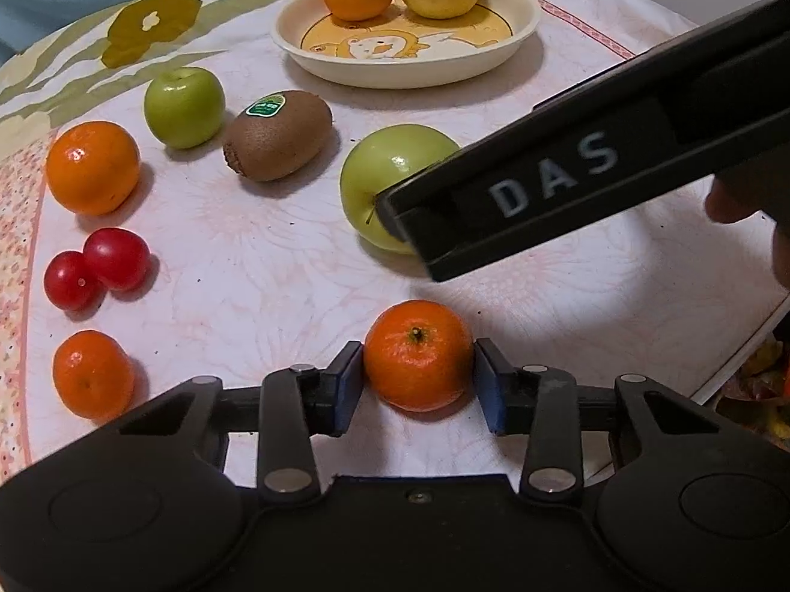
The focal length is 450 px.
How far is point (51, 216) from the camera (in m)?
0.226
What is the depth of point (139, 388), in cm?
16.0
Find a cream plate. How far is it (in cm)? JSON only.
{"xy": [398, 48], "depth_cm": 30.4}
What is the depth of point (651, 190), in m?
0.065
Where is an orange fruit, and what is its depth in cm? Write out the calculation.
Pixel: (419, 349)
Opposite edges: (417, 300), (417, 411)
Size in pixels = 411 - 300 = 111 px
Physical size: about 3.6 cm
Depth = focal length * physical size / size in pixels = 450 * 3.6 / 111 = 14.6 cm
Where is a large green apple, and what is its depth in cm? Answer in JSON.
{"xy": [185, 105], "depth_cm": 22.5}
